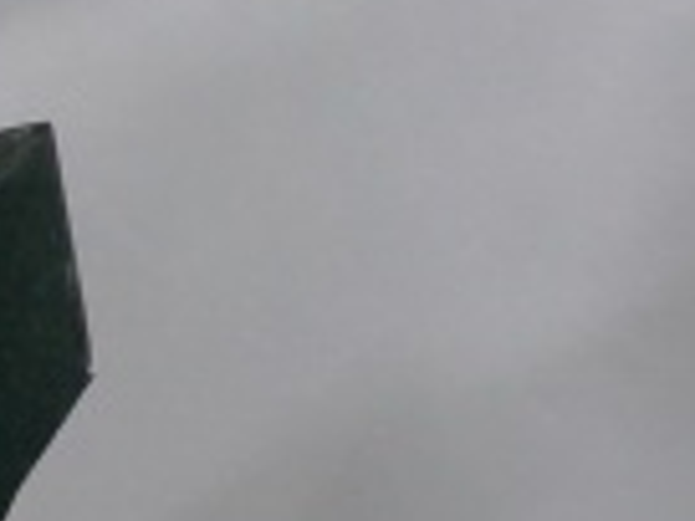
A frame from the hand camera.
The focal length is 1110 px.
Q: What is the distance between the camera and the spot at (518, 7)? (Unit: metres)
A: 0.178
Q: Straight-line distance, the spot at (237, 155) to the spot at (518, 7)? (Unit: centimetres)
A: 5.2
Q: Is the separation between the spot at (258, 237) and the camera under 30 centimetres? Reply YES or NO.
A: YES
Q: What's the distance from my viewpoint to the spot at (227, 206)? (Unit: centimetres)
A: 16.2
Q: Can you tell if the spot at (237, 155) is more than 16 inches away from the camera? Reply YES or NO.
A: NO
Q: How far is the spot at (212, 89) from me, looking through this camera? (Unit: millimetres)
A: 172
